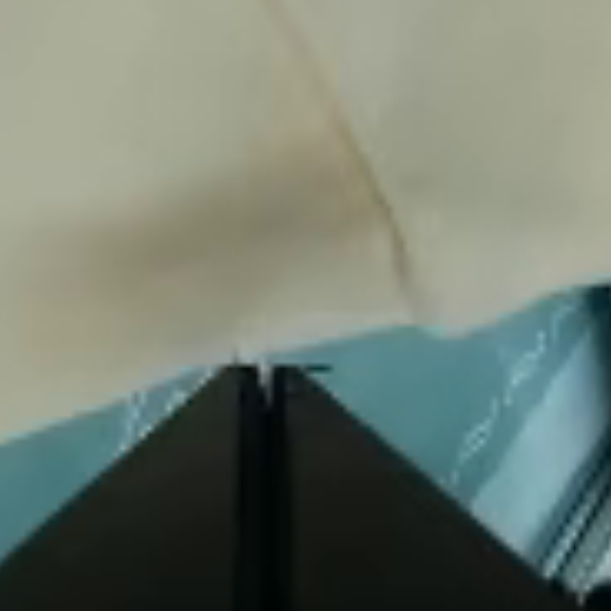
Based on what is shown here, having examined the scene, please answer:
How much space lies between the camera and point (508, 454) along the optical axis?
1.690ft

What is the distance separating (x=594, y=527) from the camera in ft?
1.823

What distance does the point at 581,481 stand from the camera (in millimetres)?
566

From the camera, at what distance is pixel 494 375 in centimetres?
50.1
